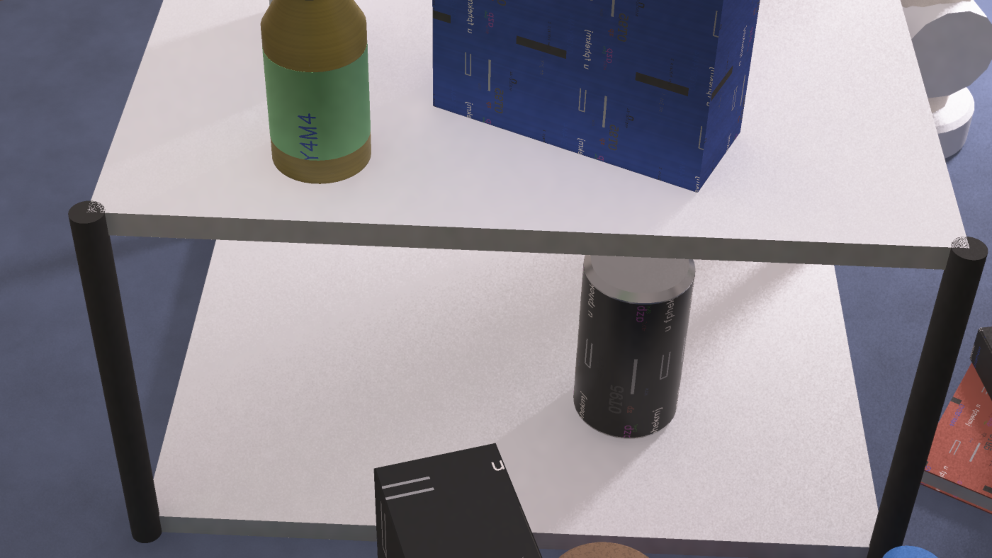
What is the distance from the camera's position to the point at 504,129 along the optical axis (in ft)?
2.827

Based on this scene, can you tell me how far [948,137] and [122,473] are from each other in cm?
68.0

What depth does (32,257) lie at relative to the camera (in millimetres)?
1150

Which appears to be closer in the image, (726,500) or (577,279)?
(726,500)

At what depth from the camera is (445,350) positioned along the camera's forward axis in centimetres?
106.6

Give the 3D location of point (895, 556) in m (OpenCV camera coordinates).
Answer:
(0.218, 0.152, 0.884)

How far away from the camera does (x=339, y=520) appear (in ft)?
3.136

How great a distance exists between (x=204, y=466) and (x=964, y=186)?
618 mm

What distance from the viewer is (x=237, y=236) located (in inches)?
31.86

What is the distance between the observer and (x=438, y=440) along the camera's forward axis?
1006 mm

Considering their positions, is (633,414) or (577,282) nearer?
(633,414)

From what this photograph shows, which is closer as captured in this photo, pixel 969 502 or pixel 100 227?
pixel 100 227

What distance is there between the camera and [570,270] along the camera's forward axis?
112.9 cm

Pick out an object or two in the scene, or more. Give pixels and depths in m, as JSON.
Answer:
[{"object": "can", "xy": [631, 342], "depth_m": 0.950}]

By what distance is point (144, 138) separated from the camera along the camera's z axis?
84.9 centimetres

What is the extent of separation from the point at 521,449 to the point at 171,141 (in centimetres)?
30.0

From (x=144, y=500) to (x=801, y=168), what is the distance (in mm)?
418

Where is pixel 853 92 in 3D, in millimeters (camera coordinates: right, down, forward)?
(198, -103, 895)
